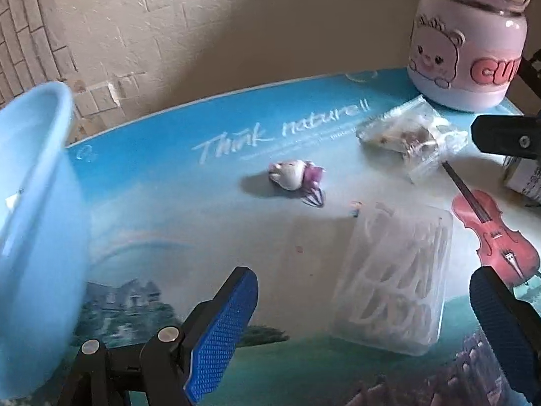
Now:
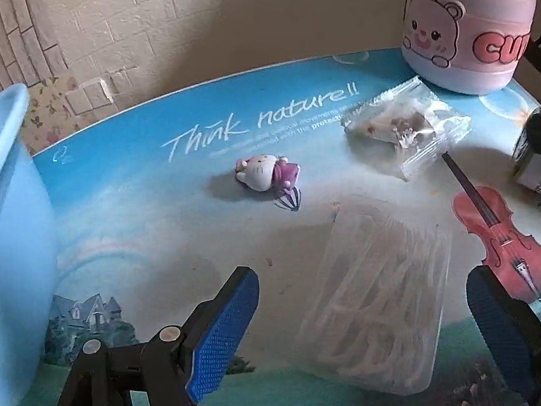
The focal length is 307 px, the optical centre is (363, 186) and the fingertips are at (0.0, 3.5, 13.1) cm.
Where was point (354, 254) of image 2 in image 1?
[373, 242]
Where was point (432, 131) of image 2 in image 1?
[434, 143]
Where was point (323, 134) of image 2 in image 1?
[341, 144]
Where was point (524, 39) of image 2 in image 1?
[515, 63]
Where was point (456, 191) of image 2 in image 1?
[455, 193]
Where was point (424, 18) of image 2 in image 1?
[429, 45]
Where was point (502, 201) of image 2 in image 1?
[493, 202]
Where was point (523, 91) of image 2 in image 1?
[514, 107]
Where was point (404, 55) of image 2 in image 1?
[409, 75]
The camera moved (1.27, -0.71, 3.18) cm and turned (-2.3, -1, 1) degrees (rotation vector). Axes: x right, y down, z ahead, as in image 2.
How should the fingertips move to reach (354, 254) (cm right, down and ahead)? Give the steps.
Match in image 1: (373, 242)
Lens distortion: small
With the camera's turn undone = (373, 242) rotated by (2.3, 1, -1) degrees = (379, 229)
Parallax in x = 379 - 354 = 25 px
Pixels from centre = 379 - 363 = 16 px
Depth = (focal length × move right - pixels from centre × move ahead) / parallax = (307 × 1.27 - 16 × 3.18) / 25 = (389.89 - 50.88) / 25 = 339.01 / 25 = 13.6 cm
Right of the camera = (x - centre x) × depth / focal length = (354 - 363) × 13.6 / 307 = -0.4 cm
Down from the camera = (y - centre y) × depth / focal length = (254 - 186) × 13.6 / 307 = 3.0 cm
Offset = (right, down, depth) - fingertips = (-0.4, 3.0, 13.6) - (0.0, 3.5, 13.1) = (-0.4, -0.5, 0.5) cm
Is that point where the fingertips would close? maybe
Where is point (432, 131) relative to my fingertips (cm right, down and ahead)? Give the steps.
Match in image 1: (434, 143)
Lens distortion: small
With the camera's turn undone = (434, 143) rotated by (2.3, 1, -1) degrees = (439, 129)
Parallax in x = 439 - 432 = 7 px, too small to triangulate
Depth ≈ 18.2 cm
Right of the camera = (x - centre x) × depth / focal length = (432 - 363) × 18.2 / 307 = 4.1 cm
Down from the camera = (y - centre y) × depth / focal length = (131 - 186) × 18.2 / 307 = -3.3 cm
Offset = (right, down, depth) - fingertips = (4.1, -3.3, 18.2) - (0.0, 3.5, 13.1) = (4.1, -6.8, 5.1) cm
Is that point where the fingertips would close? no
